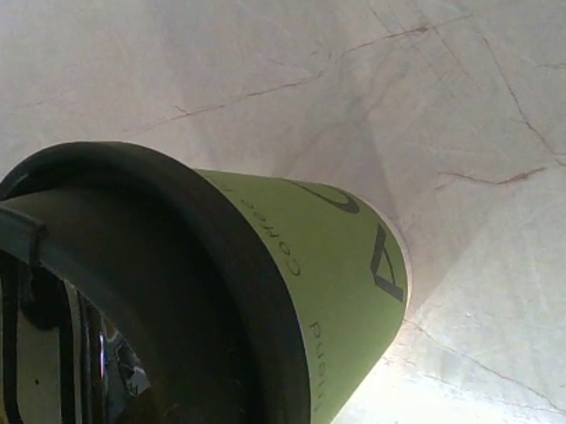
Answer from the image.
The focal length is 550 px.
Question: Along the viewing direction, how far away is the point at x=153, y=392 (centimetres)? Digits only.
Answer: 7.6

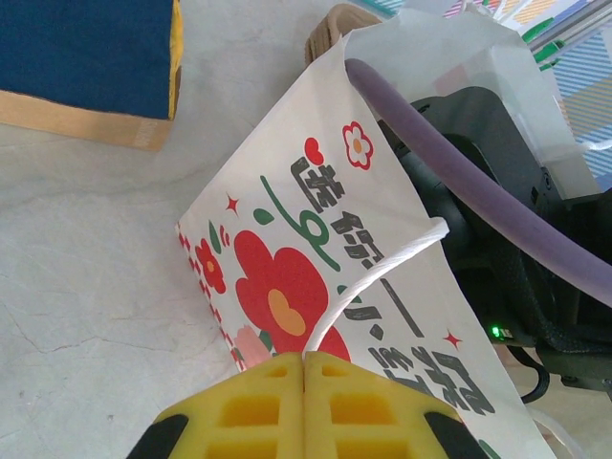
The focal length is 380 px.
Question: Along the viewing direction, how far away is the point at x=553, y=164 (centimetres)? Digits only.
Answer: 18.5

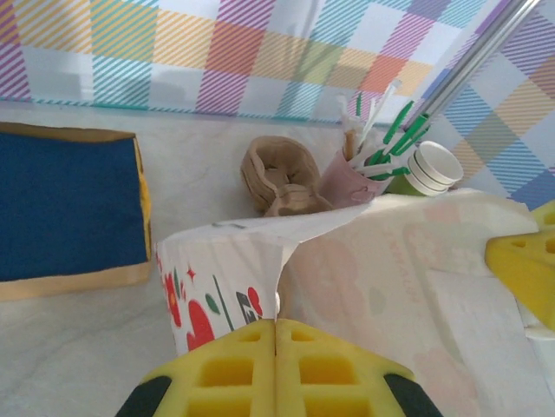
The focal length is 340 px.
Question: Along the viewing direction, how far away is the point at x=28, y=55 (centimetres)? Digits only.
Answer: 48.2

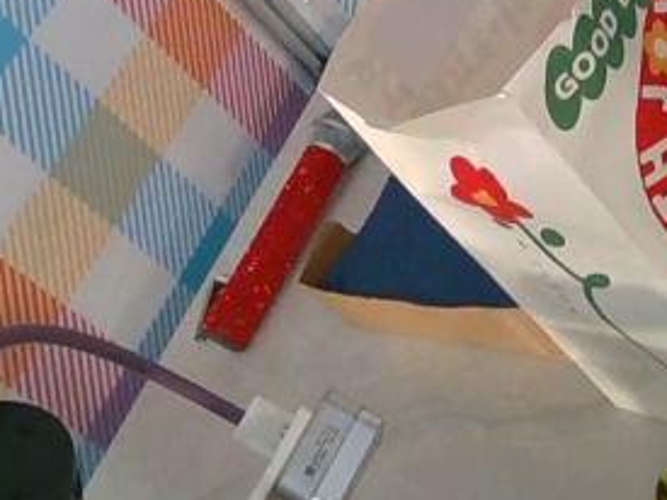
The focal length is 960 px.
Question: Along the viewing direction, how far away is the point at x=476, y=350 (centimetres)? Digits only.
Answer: 62.9

